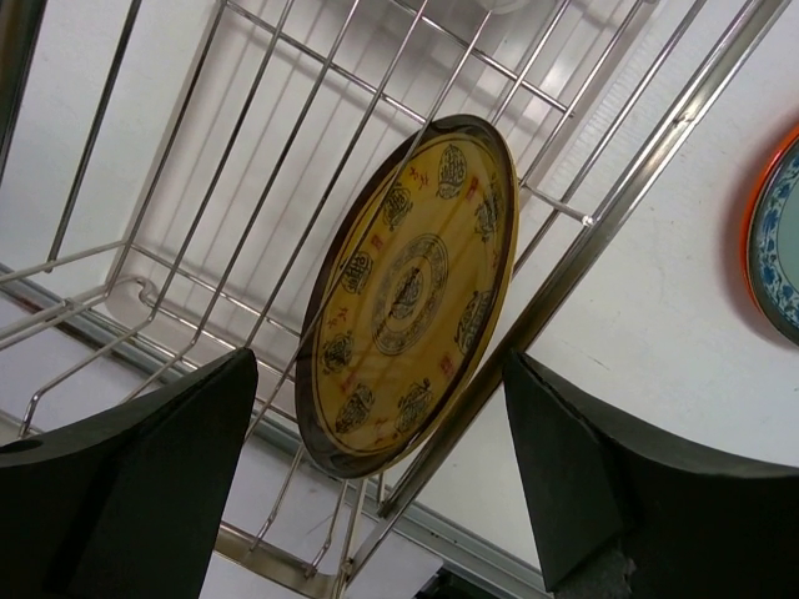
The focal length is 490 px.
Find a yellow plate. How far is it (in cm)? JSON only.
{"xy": [401, 337], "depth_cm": 20.6}
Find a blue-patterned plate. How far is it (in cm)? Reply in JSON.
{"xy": [772, 240], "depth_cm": 26.2}
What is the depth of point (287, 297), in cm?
29.9
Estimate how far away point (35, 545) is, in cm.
6.0
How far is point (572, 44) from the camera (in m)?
0.247
